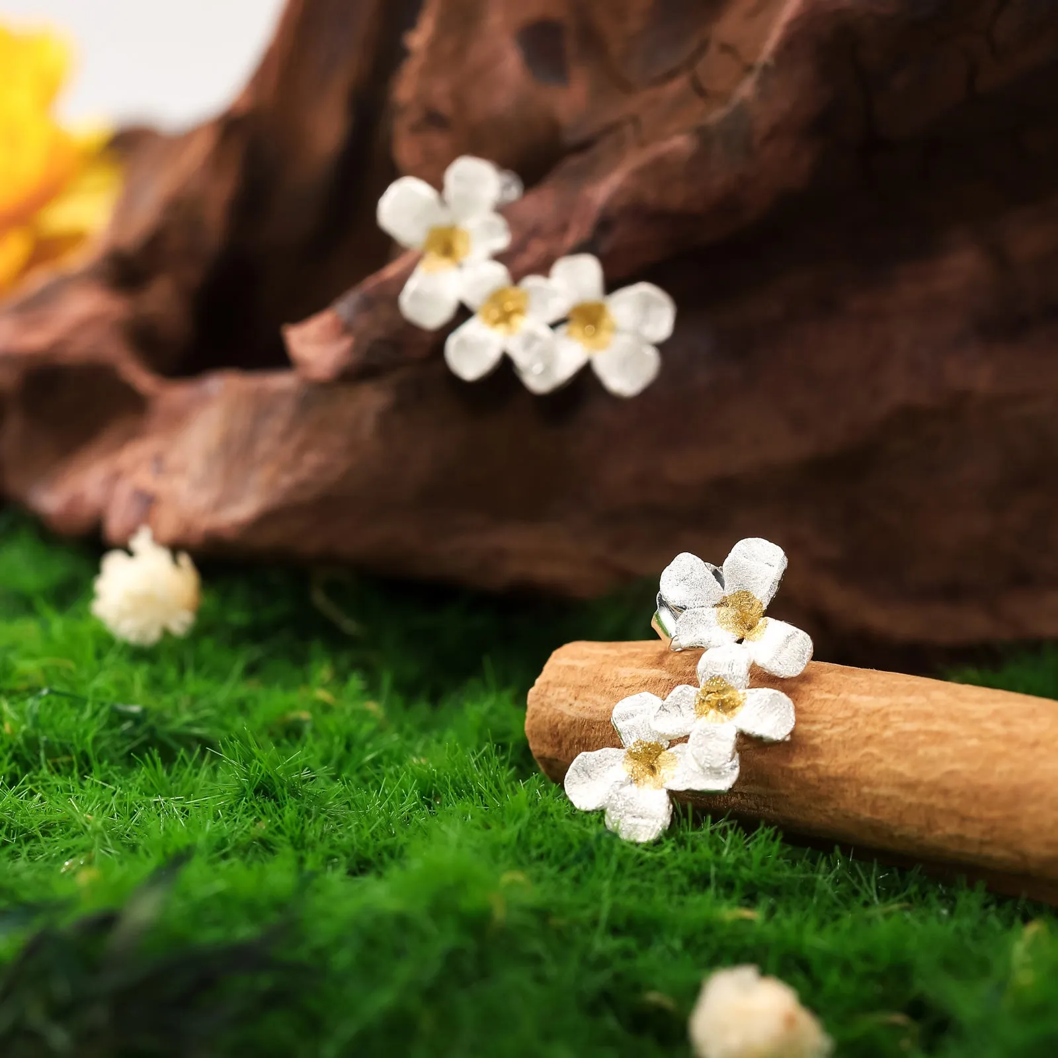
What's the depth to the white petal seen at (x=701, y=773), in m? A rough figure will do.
approx. 0.08m
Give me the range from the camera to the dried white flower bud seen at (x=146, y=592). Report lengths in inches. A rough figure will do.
approx. 4in
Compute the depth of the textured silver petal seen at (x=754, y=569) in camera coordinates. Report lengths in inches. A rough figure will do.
approx. 3in
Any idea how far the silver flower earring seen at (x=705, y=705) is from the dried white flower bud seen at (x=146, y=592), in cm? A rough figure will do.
approx. 5cm
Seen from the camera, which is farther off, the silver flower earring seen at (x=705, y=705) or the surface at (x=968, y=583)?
the surface at (x=968, y=583)
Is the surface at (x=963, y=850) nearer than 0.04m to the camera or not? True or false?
false
